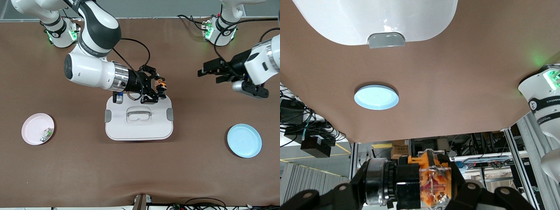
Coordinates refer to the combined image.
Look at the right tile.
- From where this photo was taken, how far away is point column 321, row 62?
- 534 mm
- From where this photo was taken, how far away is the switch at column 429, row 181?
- 126 mm
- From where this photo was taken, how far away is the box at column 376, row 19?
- 262 mm
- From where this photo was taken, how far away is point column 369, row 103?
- 767 mm
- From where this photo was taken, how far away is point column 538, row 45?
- 547 mm
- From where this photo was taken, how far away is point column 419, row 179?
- 122 mm
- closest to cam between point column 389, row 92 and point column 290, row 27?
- point column 290, row 27
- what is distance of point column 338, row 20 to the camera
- 258 mm
